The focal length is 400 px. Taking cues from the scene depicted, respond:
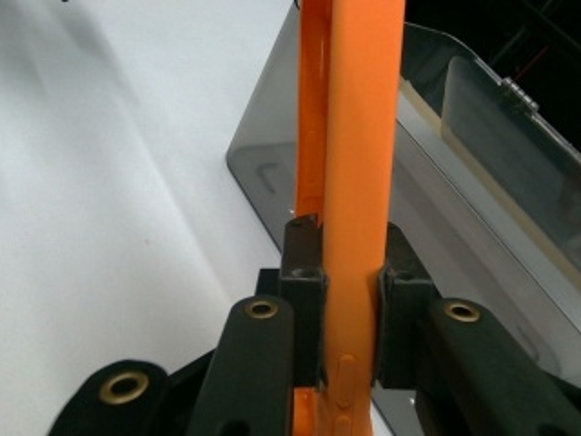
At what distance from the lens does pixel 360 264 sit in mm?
76

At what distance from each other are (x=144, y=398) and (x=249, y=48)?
0.332 metres

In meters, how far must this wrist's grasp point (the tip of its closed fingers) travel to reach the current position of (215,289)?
0.087

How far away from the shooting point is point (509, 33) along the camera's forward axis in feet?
3.723

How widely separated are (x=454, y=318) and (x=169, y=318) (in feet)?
0.417

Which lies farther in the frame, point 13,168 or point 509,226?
point 509,226

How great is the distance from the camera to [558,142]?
25.1 centimetres

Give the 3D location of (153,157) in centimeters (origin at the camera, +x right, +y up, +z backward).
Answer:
(-7.4, 3.3, -21.4)

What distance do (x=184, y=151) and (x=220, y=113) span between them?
0.167 ft

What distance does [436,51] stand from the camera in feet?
0.925

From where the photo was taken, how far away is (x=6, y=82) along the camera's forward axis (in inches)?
7.89

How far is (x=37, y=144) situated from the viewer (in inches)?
7.35

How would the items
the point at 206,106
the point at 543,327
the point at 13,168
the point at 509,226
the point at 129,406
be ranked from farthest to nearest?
the point at 509,226 > the point at 206,106 > the point at 13,168 > the point at 543,327 > the point at 129,406

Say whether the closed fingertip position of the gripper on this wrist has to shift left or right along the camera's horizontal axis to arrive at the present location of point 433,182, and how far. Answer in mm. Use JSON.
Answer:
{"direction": "right", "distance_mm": 39}

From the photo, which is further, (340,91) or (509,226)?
(509,226)

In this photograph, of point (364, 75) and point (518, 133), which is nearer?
point (364, 75)

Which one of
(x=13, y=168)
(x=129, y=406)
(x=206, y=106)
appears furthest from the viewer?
(x=206, y=106)

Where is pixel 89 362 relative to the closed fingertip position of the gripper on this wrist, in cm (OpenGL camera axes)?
(-8.3, -4.3, -2.9)

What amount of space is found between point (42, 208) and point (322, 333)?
0.146m

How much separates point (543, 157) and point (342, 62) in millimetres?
255

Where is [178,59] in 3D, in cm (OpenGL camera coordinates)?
(-7.9, 11.3, -28.2)

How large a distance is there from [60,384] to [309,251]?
0.106 meters

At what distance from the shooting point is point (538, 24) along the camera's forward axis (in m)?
0.892

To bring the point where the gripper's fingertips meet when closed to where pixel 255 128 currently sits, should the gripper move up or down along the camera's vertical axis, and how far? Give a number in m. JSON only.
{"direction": "up", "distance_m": 0.056}

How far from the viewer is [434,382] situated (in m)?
0.068

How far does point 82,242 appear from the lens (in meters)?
0.167

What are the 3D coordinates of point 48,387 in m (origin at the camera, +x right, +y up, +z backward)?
(-0.080, -0.056, -0.131)
